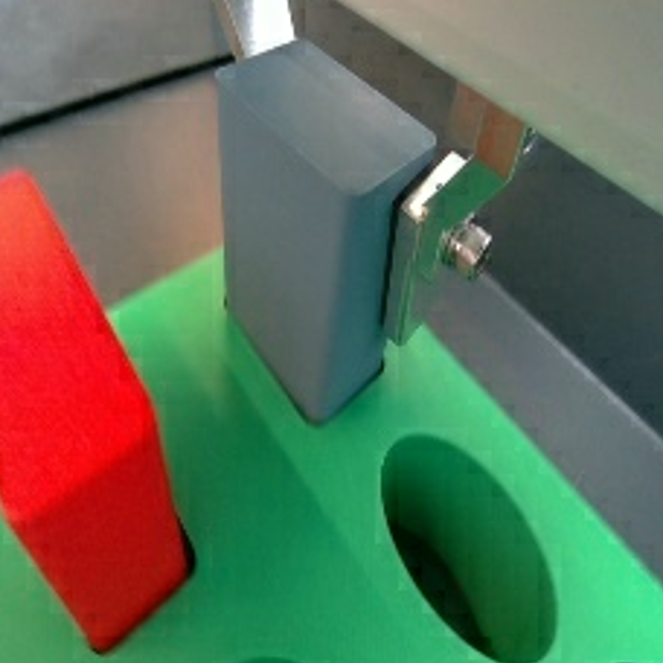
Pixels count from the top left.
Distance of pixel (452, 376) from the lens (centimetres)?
Roughly 15.7 centimetres.

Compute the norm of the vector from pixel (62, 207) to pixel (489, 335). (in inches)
Roughly 9.3 inches.

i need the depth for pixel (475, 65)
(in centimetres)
Roughly 7.2 centimetres.

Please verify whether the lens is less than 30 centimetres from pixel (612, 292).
Yes.

